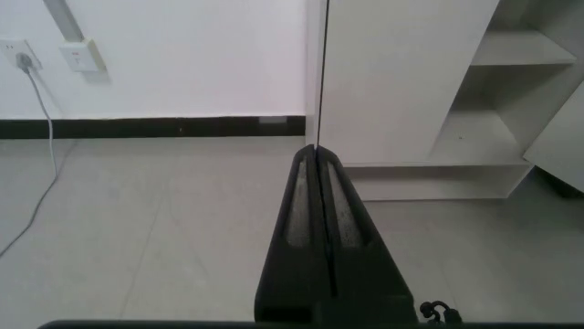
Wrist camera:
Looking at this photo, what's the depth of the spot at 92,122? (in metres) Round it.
Approximately 0.78 m
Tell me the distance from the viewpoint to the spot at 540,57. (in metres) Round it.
Approximately 0.49 m
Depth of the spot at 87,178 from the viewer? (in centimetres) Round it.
Approximately 72 cm
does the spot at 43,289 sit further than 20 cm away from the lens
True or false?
True
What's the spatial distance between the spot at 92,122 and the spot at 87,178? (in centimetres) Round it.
Approximately 16 cm
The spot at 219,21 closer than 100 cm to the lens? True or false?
True
